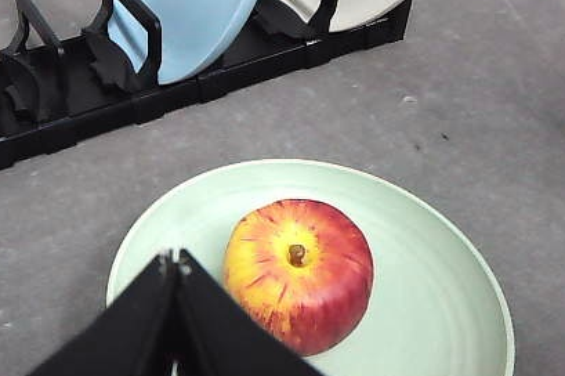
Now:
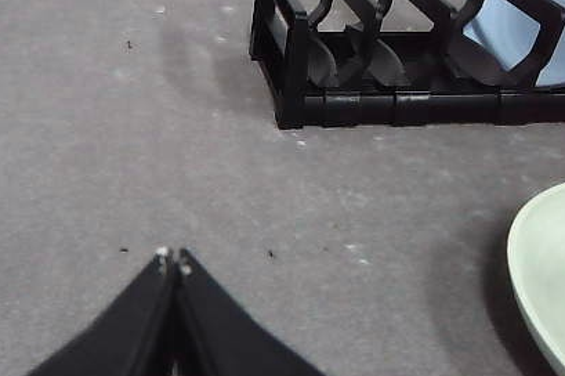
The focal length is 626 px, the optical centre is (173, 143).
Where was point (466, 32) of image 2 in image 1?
[110, 30]
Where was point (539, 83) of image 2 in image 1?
[162, 81]
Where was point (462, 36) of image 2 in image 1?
[104, 38]
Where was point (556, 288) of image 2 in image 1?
hidden
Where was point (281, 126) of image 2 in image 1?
out of view
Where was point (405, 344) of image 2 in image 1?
out of view
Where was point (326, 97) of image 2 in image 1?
out of view
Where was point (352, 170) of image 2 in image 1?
[7, 220]
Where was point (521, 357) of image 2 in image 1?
out of view
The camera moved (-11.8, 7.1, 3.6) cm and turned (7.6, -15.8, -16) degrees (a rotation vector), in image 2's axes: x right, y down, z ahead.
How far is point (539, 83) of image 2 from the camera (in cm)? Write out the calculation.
Same point in image 1: (162, 81)
Lens distortion: small
Corrected for the turn = (162, 81) rotated by (-7.6, 15.8, 16) degrees = (343, 187)
Disparity in x = 343 - 539 = -196 px
Pixels from centre = 343 - 173 = 170 px
Depth = (focal length * move right - pixels from centre * move ahead) / disparity = (626 * (-11.8) - 170 * 3.6) / (-196) = (-7386.8 - 612) / (-196) = -7998.8 / (-196) = 40.8 cm
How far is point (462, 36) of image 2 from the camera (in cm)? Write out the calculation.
Same point in image 1: (104, 38)
Lens distortion: small
Corrected for the turn = (104, 38) rotated by (-7.6, 15.8, 16) degrees = (296, 130)
Disparity in x = 296 - 462 = -166 px
Pixels from centre = 296 - 173 = 123 px
Depth = (focal length * move right - pixels from centre * move ahead) / disparity = (626 * (-11.8) - 123 * 3.6) / (-166) = (-7386.8 - 442.8) / (-166) = -7829.6 / (-166) = 47.2 cm
